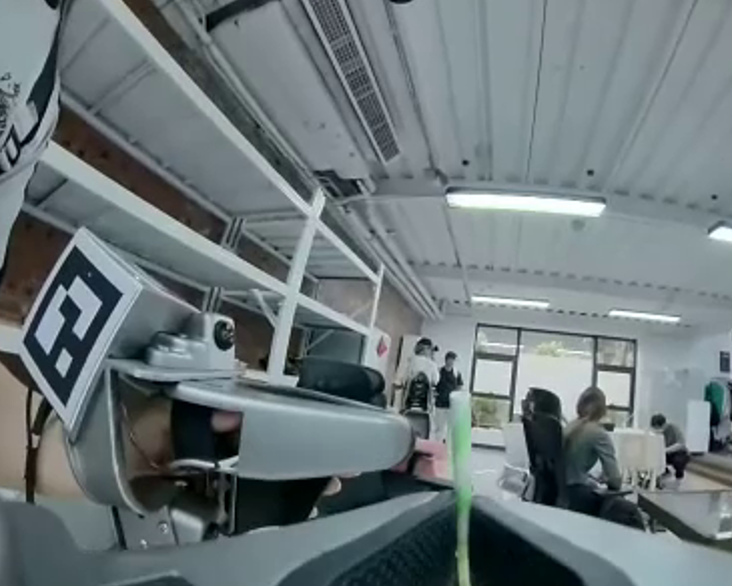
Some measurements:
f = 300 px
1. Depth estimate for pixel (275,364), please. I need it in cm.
139.3 centimetres
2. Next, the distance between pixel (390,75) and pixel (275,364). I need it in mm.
1700 millimetres
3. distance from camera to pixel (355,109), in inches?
66.6 inches
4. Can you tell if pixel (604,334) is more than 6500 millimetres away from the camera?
no
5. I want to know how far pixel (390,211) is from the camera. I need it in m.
3.129 metres
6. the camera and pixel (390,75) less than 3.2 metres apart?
yes
